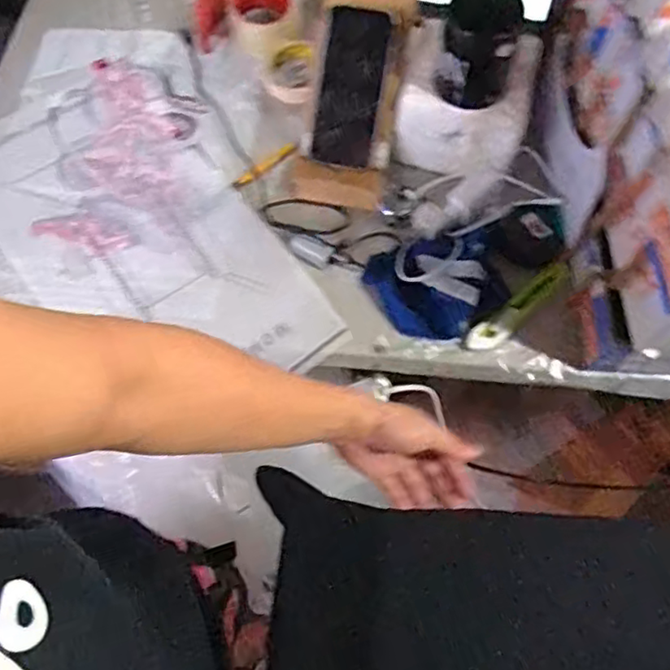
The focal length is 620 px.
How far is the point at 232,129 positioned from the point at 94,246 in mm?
245

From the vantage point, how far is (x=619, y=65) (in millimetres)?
599

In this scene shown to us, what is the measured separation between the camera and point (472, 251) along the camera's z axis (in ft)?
2.253

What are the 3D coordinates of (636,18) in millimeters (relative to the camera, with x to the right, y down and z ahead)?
(267, -281, 553)

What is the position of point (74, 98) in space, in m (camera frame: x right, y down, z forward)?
(-0.358, -0.325, 0.858)

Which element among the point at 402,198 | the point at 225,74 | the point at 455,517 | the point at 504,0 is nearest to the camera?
the point at 455,517

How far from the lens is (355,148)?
0.754 m

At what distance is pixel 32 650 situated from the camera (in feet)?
0.738

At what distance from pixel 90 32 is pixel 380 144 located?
498mm

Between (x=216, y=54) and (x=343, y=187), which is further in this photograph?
(x=216, y=54)

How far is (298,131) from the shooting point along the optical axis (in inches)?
32.33

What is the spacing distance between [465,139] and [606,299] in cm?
24.8

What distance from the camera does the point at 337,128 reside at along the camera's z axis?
74.7cm

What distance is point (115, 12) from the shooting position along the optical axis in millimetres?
941

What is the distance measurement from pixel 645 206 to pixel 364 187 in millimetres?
309

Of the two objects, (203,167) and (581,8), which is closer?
(581,8)

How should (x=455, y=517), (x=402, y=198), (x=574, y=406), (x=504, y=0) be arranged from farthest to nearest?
(x=574, y=406) → (x=402, y=198) → (x=504, y=0) → (x=455, y=517)

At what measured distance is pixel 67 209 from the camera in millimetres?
785

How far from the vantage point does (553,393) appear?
1.408 meters

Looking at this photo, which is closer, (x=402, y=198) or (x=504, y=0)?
(x=504, y=0)

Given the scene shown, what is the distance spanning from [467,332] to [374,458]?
7.29 inches

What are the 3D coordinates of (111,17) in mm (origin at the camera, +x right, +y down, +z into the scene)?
(-337, -480, 943)

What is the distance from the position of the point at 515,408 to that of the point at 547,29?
2.905ft
